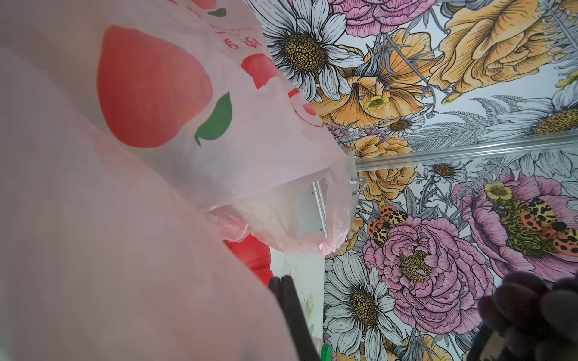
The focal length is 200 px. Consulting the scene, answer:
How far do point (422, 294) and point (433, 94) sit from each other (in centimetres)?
58.7

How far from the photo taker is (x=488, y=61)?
440mm

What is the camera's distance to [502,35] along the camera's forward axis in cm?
39.0

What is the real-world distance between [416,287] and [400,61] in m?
0.662

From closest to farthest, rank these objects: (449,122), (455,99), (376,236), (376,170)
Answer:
1. (455,99)
2. (449,122)
3. (376,236)
4. (376,170)

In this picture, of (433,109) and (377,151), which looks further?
(377,151)

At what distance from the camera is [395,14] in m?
0.373

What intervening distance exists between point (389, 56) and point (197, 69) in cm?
47.2

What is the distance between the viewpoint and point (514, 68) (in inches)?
17.61

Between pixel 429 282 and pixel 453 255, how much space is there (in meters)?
0.115

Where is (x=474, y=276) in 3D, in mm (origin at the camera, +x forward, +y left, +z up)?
(618, -590, -293)

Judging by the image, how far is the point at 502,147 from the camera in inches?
26.42

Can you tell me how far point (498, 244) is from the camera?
0.615 metres

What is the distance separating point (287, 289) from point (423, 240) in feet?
2.713

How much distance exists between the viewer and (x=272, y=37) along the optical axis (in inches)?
17.05

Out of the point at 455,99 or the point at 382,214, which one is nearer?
the point at 455,99

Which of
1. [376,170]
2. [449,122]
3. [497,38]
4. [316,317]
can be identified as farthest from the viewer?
[376,170]

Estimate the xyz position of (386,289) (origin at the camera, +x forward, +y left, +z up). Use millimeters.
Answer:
(718, -373, -383)

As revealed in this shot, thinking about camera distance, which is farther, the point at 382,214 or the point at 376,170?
the point at 376,170

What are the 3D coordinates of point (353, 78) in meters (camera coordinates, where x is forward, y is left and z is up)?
(0.508, -0.180, 0.224)

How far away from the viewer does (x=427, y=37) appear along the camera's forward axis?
406 mm

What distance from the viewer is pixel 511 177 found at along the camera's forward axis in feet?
2.129

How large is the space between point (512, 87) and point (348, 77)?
1.303 feet
